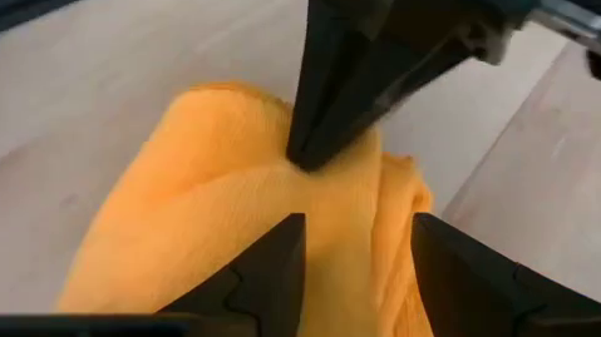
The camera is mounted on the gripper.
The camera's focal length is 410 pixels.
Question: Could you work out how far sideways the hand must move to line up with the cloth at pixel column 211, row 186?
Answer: 5.0 centimeters to the left

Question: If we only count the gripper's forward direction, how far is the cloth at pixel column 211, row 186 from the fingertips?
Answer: 3.0 centimeters

